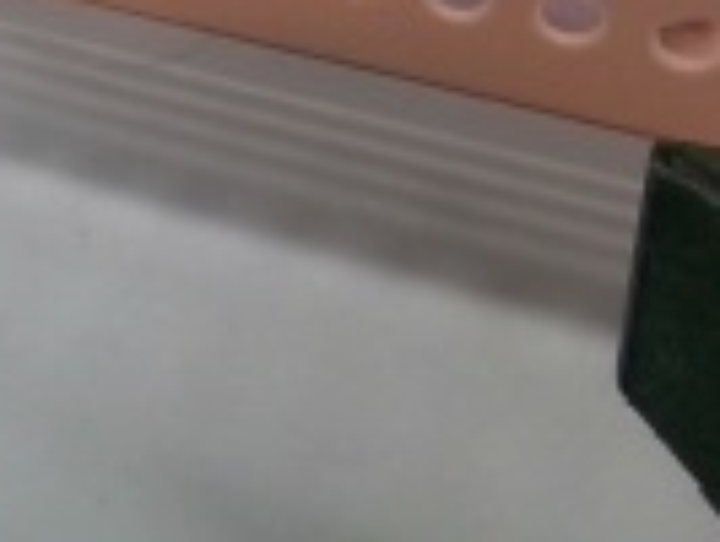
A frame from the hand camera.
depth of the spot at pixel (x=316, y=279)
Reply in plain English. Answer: The camera is 16.3 cm from the spot at pixel (x=316, y=279).
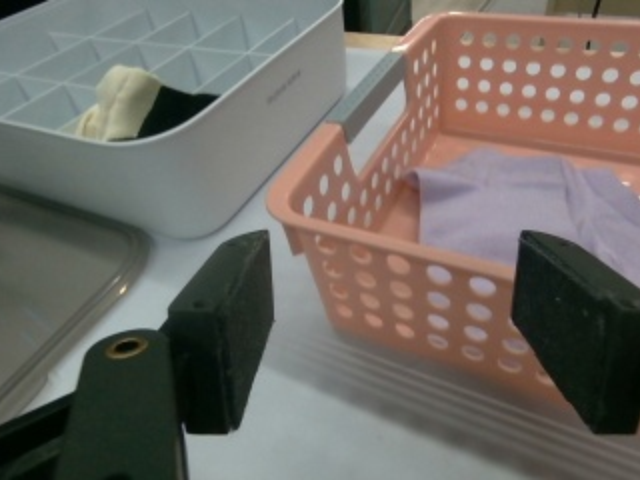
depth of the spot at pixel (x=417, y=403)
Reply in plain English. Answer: The camera is 18.6 cm from the spot at pixel (x=417, y=403).
